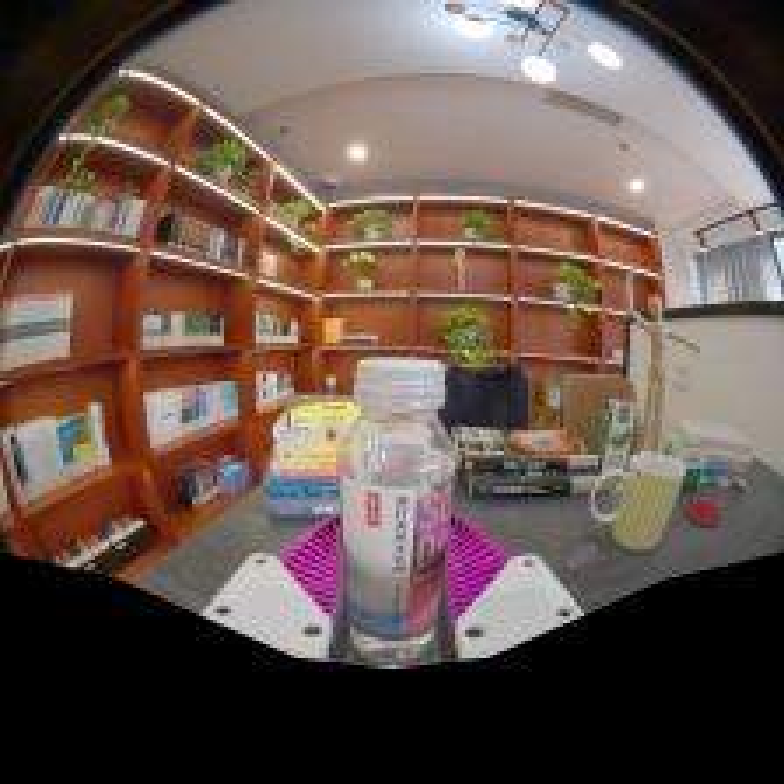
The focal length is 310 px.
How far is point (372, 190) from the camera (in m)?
2.372
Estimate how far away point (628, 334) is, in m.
1.154
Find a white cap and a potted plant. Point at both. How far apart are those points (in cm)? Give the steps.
White cap: pixel (379, 386), depth ≈ 10.1 cm
Potted plant: pixel (470, 337), depth ≈ 227.6 cm
Offset across the image ≈ 71.7 cm
Depth offset = 227.6 − 10.1 = 217.5 cm
Total distance = √(offset across the image² + depth offset²) = √(71.7² + 217.5²) = 229.0 cm
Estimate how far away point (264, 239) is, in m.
2.002
